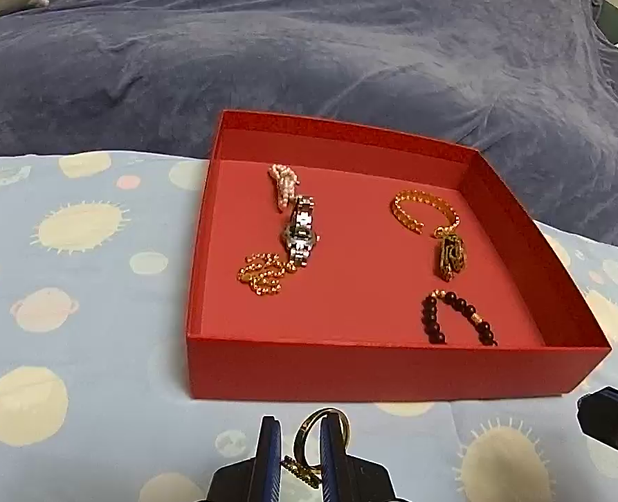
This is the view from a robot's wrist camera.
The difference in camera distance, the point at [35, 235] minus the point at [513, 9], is -82.5 cm.
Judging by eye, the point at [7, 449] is 14.6 cm from the camera.
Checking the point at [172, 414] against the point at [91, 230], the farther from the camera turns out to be the point at [91, 230].
